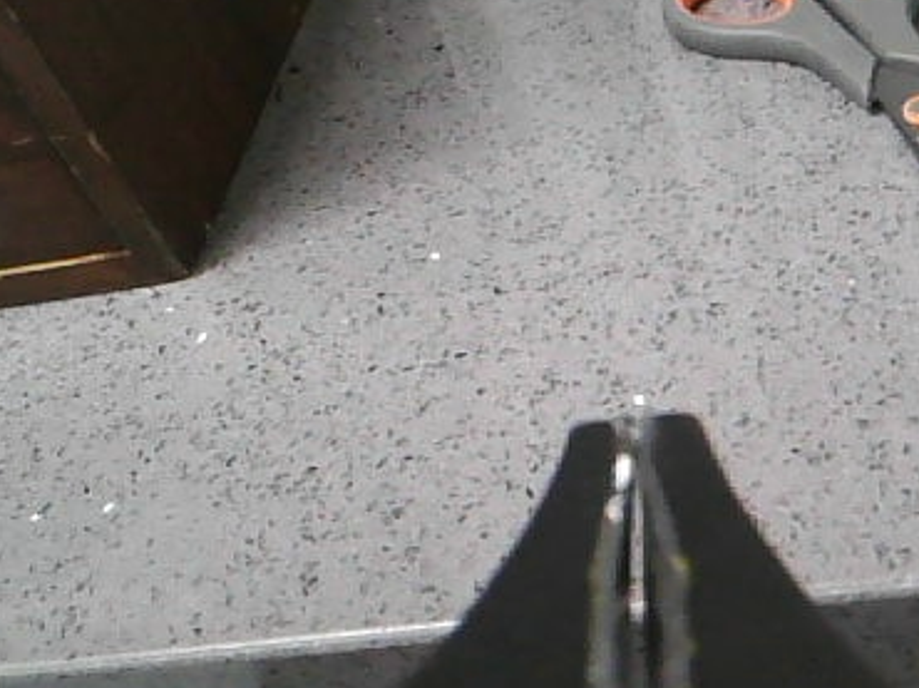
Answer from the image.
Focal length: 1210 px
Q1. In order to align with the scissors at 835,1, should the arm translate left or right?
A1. Right, as far as I can tell.

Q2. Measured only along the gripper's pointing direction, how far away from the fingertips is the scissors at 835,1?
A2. Estimated 0.266 metres.

